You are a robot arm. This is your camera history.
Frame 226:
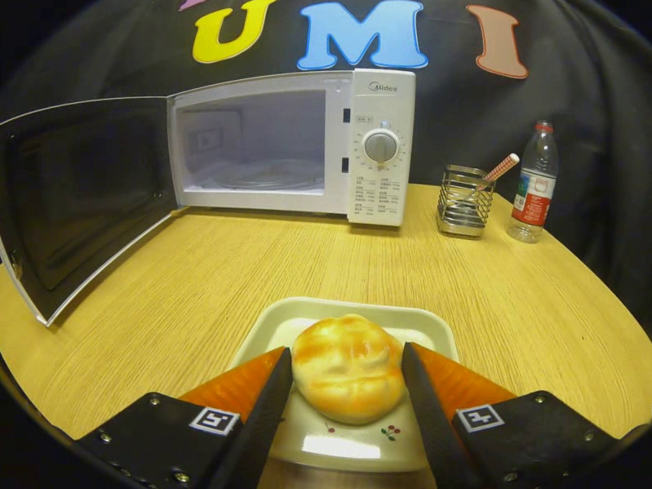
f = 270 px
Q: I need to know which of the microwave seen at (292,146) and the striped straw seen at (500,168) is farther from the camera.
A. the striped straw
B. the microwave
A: B
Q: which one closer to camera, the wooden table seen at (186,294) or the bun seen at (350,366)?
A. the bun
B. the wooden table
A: A
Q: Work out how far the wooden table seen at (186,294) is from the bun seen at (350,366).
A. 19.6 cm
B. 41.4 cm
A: A
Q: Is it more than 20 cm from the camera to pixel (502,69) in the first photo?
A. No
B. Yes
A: B
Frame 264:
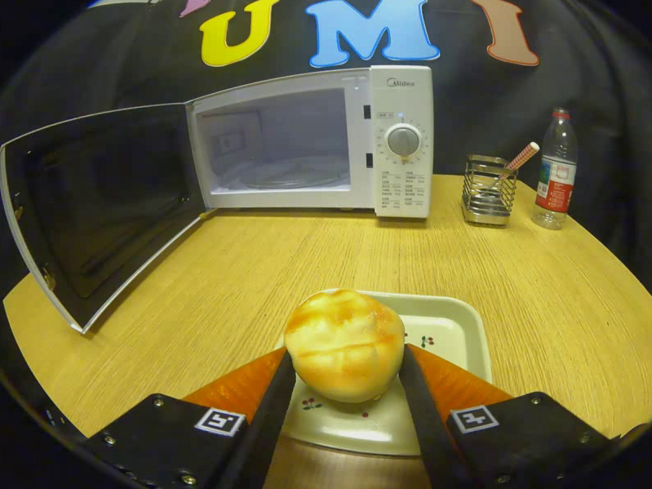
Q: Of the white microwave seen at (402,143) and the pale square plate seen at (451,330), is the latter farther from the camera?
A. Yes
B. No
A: B
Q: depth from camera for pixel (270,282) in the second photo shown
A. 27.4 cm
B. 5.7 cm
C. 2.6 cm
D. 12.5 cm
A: A
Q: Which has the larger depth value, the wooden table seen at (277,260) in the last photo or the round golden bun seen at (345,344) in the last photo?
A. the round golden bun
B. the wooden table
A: B
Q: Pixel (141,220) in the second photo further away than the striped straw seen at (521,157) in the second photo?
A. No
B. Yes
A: B
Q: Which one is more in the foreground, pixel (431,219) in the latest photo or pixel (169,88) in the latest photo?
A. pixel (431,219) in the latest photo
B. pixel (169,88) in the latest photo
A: A
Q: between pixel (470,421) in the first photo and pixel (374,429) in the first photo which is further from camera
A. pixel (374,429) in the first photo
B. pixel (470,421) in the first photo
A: A
